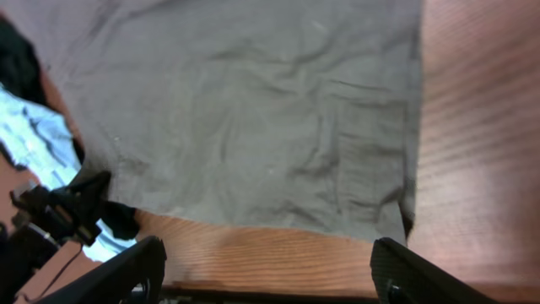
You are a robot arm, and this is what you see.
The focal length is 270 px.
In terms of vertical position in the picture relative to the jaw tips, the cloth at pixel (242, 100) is further up.
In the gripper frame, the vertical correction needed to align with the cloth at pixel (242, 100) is 5 mm up.
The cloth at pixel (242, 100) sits 267 mm from the camera.
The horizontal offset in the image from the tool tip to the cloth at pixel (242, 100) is 26 mm left.
